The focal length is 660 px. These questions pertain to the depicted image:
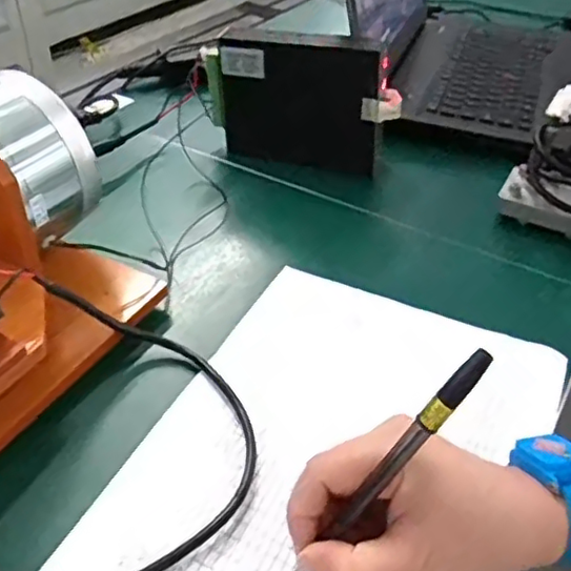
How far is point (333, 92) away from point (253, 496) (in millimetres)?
377

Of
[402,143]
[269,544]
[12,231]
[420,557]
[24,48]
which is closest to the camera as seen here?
[420,557]

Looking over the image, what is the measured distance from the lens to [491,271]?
1.825 feet

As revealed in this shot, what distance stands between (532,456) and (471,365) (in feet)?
0.30

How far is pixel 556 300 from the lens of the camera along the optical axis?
536 millimetres

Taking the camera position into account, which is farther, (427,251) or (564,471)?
(427,251)

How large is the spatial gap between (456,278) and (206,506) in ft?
1.07

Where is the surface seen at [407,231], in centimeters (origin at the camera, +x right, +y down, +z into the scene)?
(10.9, -4.8, 58.9)

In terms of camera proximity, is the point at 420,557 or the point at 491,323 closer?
the point at 420,557

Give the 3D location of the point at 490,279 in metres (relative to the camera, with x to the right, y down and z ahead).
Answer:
(0.175, -0.005, 0.562)

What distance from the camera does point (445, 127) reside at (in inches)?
26.44

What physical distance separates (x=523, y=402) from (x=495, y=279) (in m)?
0.14

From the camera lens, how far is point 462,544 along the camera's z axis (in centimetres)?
29.3

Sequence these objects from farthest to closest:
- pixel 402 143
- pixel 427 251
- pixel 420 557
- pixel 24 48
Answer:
1. pixel 24 48
2. pixel 402 143
3. pixel 427 251
4. pixel 420 557

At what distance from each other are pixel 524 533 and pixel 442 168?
414 mm

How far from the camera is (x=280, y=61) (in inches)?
23.12

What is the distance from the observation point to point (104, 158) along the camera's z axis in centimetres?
65.2

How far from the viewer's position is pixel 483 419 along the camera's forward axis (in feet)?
1.49

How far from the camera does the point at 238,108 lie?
63.1 centimetres

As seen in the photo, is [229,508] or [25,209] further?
[25,209]

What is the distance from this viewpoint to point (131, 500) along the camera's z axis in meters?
0.36

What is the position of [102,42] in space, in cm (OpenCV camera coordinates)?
(-54.9, -72.8, 197.8)

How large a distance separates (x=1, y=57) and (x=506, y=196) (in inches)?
33.98
